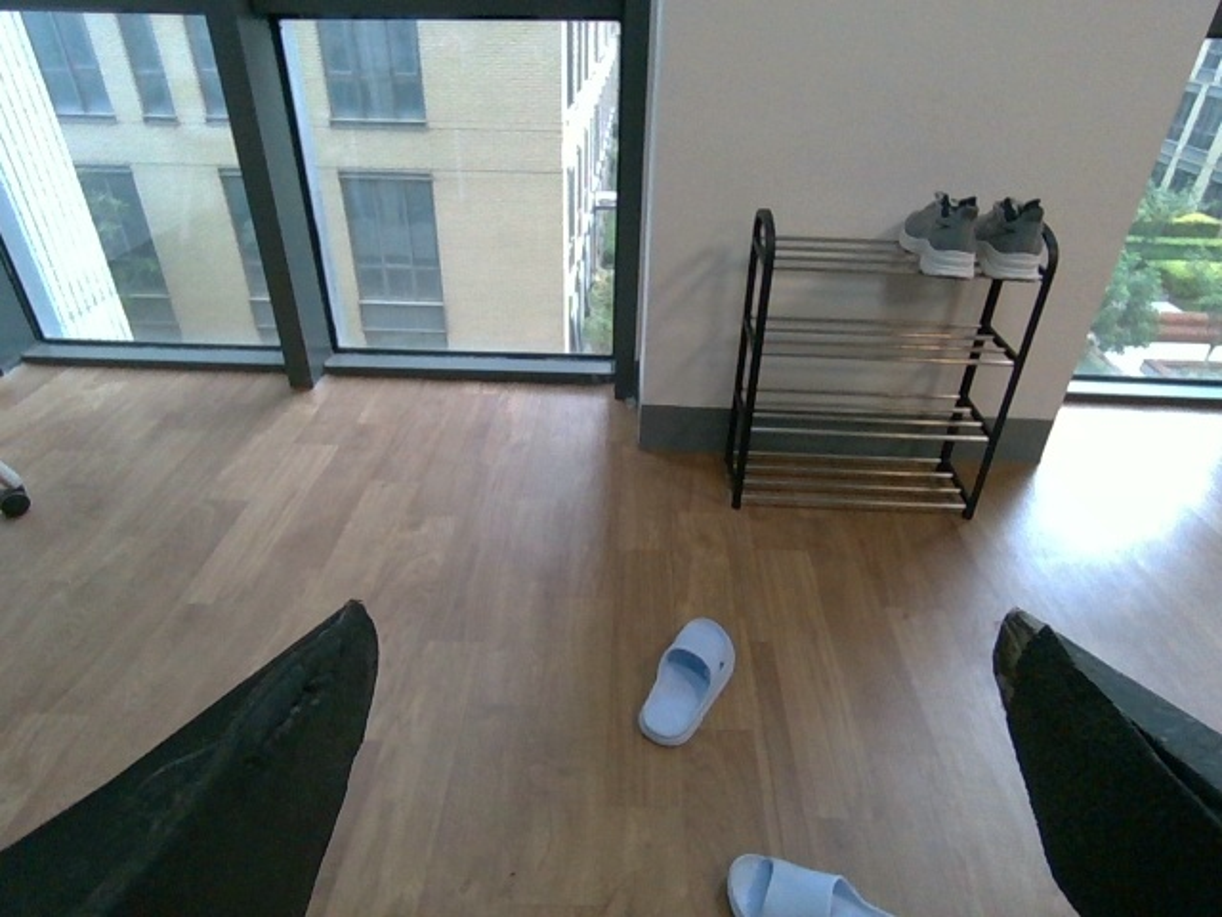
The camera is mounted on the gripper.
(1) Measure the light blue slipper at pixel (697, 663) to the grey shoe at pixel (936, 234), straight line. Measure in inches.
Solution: Just about 31.2 inches.
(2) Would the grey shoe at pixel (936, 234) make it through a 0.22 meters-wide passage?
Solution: yep
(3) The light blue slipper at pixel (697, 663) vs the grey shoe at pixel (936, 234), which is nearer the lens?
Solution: The light blue slipper is in front.
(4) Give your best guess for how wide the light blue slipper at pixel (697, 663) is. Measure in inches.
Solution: Just about 3.4 inches.
